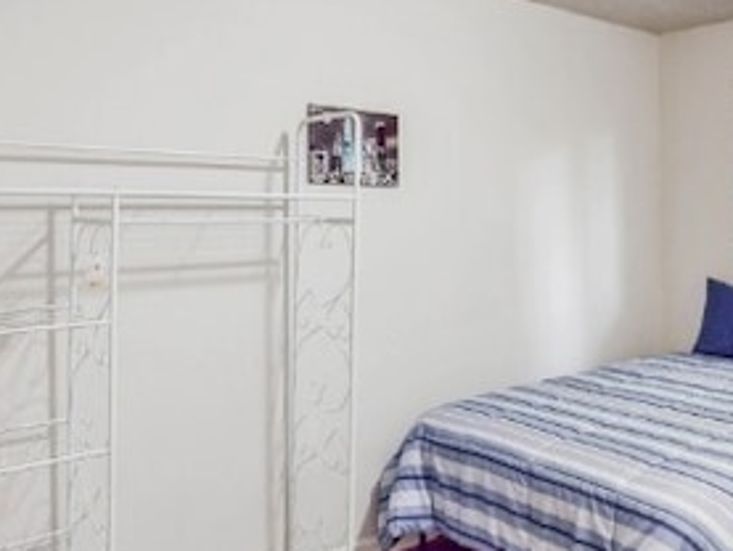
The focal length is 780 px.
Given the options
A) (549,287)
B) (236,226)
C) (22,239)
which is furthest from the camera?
(549,287)

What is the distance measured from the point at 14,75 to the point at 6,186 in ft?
1.03

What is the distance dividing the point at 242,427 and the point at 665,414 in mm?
1495

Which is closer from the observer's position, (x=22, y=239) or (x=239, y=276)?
(x=22, y=239)

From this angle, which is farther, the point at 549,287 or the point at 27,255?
the point at 549,287

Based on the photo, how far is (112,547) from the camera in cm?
211

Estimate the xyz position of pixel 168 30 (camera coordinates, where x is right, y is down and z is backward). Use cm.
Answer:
(-63, -78, -242)

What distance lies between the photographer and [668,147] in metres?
4.21

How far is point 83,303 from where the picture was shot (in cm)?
230

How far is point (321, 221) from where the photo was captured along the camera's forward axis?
8.88ft

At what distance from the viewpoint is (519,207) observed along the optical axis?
3.55m

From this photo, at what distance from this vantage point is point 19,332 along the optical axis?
2.08 meters

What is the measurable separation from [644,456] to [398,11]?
1.83 m

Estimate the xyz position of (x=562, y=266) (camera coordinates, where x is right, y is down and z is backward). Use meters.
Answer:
(0.94, -0.06, -3.76)

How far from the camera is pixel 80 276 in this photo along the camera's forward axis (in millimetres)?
2287

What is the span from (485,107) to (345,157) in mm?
837

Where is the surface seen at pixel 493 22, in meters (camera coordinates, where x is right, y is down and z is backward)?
(0.56, -1.12, -3.36)

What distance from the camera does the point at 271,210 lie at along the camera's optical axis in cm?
269

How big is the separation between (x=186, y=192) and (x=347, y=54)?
0.87 metres

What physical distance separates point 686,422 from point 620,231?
4.92ft

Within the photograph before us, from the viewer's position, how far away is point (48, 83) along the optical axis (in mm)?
2210

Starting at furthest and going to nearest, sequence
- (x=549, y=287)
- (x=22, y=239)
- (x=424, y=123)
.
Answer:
(x=549, y=287) → (x=424, y=123) → (x=22, y=239)

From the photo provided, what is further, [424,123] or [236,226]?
[424,123]
